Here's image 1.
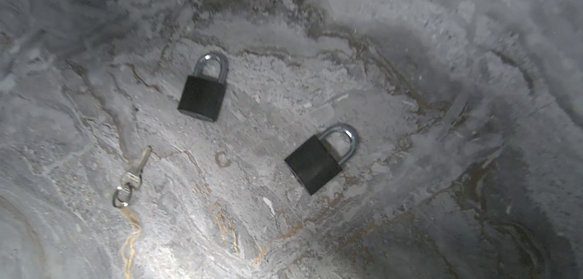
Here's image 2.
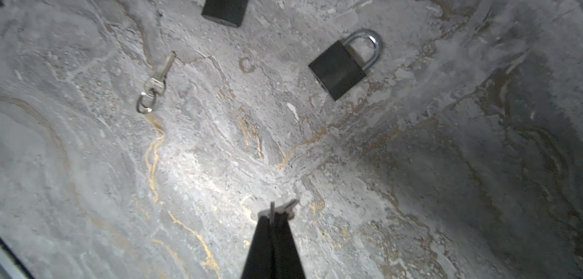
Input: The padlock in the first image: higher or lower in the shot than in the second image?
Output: lower
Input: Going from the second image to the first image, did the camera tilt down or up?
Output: up
